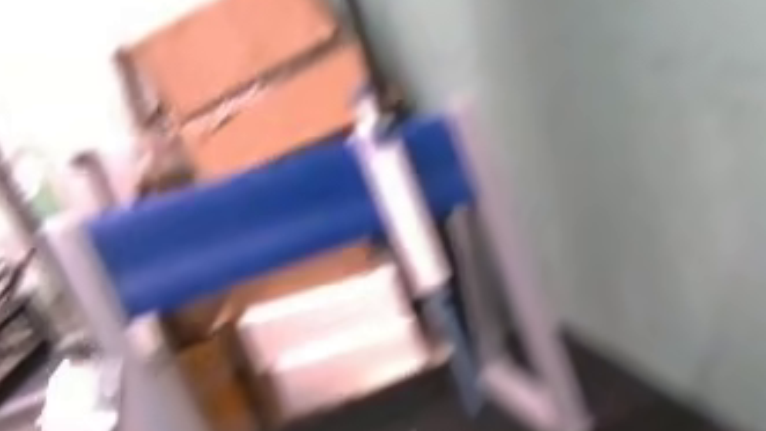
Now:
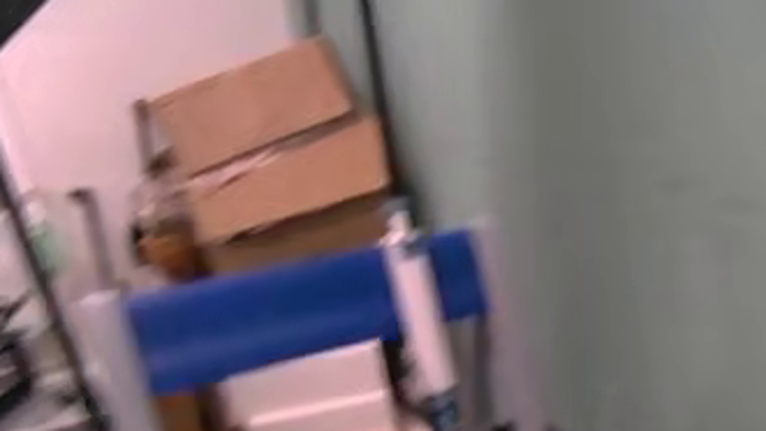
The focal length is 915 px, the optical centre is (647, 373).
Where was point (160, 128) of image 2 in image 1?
[146, 75]
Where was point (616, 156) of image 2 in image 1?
[607, 37]
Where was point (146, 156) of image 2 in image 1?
[139, 107]
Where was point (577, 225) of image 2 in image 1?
[577, 120]
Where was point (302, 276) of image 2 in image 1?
[270, 180]
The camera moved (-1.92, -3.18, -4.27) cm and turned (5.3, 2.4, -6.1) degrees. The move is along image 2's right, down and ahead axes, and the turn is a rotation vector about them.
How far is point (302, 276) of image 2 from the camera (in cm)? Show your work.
In image 1: (270, 180)
Lens distortion: small
With the camera's turn undone = (270, 180) rotated by (-5.3, -2.4, 6.1) degrees = (250, 223)
Disparity in y = 223 - 276 = -53 px
Pixels from centre = 223 - 373 = -150 px
Depth = (focal length * move down - pixels from centre * move ahead) / disparity = (915 * (-3.18) - (-150) * (-4.27)) / (-53) = (-2909.7 - 640.5) / (-53) = -3550.2 / (-53) = 67.0 cm
